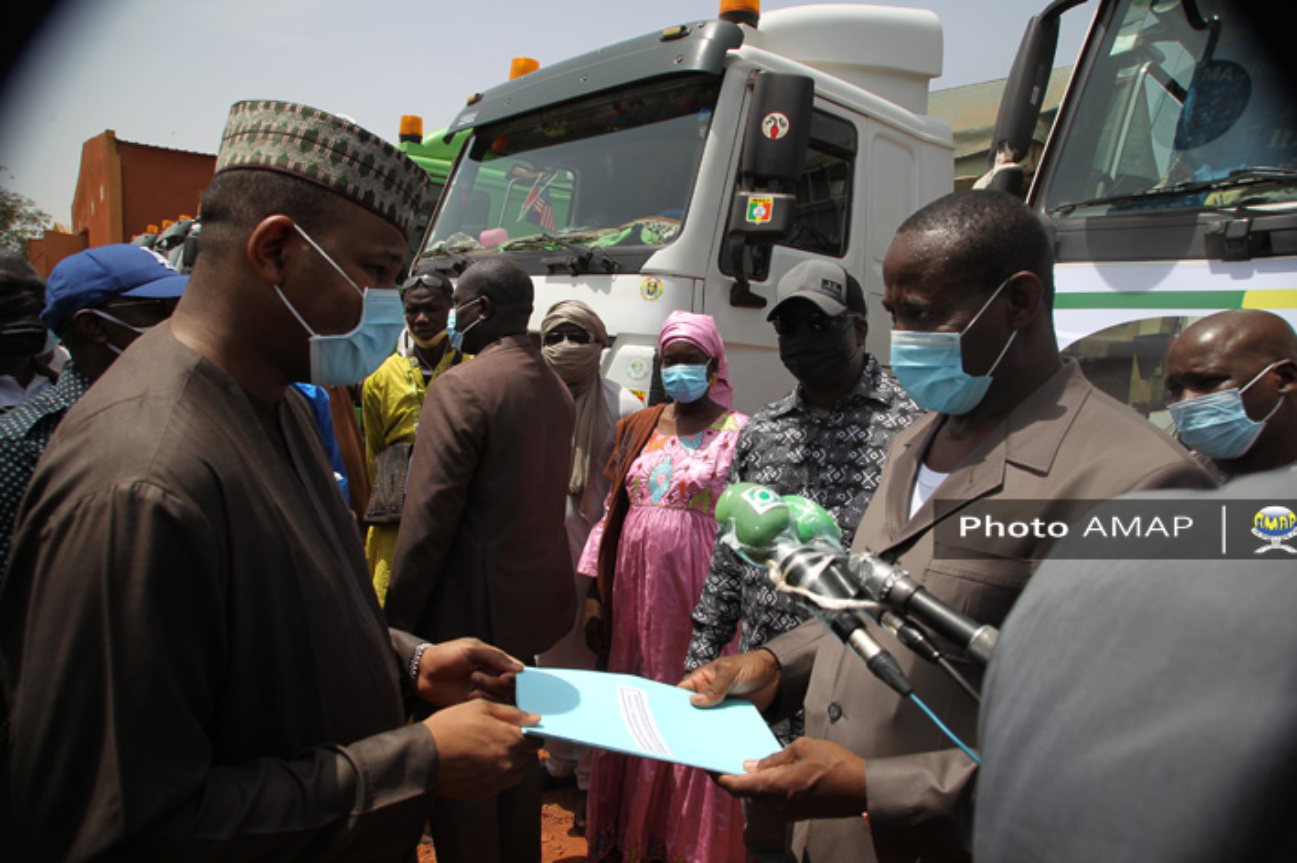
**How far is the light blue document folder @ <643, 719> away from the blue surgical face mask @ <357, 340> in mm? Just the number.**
558

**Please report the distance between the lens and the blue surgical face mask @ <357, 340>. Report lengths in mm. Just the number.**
1204

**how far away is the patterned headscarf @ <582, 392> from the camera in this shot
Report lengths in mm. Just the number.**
2547

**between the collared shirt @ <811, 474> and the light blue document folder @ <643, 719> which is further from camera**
collared shirt

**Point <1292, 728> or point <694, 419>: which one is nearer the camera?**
point <1292, 728>

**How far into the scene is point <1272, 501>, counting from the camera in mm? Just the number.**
769

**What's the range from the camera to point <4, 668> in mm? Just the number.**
942

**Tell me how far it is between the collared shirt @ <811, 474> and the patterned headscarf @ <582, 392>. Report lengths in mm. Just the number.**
977

